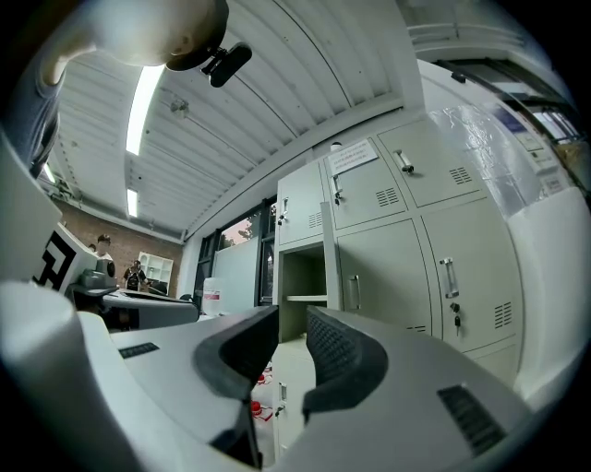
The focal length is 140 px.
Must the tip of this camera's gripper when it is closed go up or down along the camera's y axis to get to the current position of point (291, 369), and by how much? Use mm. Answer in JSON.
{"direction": "down", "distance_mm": 453}

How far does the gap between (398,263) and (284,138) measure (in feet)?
5.893

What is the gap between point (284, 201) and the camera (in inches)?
29.52

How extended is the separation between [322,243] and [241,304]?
1.867 m

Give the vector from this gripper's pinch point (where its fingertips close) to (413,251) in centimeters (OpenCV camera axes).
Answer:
(35.5, -1.7, 22.7)

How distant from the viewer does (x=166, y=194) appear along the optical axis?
2138 mm

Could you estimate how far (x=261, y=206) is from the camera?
2133 millimetres

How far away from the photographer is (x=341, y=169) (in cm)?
57.2

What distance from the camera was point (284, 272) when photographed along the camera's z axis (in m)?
0.655

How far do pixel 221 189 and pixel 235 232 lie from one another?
2.819ft

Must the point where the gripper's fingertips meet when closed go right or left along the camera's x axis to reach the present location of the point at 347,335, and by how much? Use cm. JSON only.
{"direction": "right", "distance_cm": 3.5}

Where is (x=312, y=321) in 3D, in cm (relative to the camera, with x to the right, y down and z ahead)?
(1.5, 6.2, 9.6)

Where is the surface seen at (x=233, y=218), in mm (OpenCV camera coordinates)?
(-1215, -424, 2686)

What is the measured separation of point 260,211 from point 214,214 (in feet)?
3.805

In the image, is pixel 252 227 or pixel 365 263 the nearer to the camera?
pixel 365 263

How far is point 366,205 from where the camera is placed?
0.466m

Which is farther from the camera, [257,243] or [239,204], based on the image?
[239,204]

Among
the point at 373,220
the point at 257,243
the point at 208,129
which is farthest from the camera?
the point at 257,243

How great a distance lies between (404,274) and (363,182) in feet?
1.188

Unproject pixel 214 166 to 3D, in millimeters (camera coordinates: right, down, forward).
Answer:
(-1173, -1087, 1796)

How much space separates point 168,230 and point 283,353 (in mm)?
4743

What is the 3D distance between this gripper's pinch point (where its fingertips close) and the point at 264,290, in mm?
1673

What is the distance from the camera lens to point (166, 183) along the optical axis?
75.30 inches

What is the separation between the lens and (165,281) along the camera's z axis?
10.036 feet

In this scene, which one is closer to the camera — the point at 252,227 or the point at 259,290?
the point at 259,290

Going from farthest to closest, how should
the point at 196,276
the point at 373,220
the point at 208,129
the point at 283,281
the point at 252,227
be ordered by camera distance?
the point at 196,276
the point at 252,227
the point at 208,129
the point at 283,281
the point at 373,220

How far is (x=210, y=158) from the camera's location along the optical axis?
1649 millimetres
